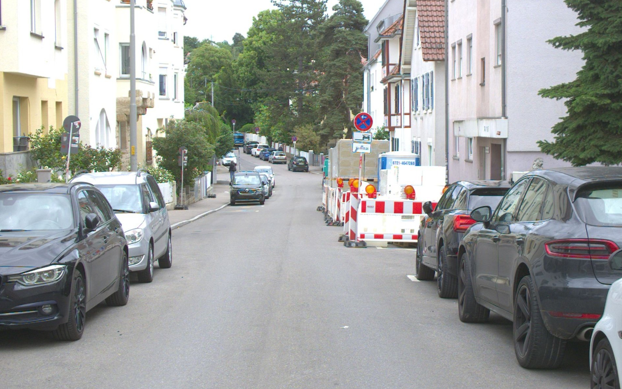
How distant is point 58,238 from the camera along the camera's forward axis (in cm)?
1066

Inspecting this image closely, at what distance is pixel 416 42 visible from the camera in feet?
181

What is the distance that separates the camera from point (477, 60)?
123ft

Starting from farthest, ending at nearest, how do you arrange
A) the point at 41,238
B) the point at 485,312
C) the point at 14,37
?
the point at 14,37, the point at 485,312, the point at 41,238

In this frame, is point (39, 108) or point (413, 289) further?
point (39, 108)

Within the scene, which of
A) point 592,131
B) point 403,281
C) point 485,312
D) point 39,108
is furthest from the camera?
point 39,108

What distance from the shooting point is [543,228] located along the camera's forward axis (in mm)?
9277

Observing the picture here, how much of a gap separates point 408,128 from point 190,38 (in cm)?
1401

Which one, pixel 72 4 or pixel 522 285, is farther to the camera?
pixel 72 4

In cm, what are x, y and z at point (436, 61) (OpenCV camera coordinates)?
(510, -537, 4568)

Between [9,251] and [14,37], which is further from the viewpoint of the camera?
[14,37]

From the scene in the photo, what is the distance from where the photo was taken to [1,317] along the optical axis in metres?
9.65

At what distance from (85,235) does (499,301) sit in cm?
406

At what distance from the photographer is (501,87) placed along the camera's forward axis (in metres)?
33.0

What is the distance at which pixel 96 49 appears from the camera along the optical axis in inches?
1637

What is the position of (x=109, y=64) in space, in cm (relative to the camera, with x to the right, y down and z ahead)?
(-787, -502, 4376)

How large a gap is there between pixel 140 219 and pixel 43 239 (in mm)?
5471

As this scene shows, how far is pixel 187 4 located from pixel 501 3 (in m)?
36.1

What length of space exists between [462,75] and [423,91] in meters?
13.8

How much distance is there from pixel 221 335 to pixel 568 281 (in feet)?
11.7

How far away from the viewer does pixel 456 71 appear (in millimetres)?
42054

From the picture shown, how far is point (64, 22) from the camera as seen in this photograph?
1412 inches

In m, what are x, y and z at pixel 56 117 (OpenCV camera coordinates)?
(-7.95, -2.40, 35.05)
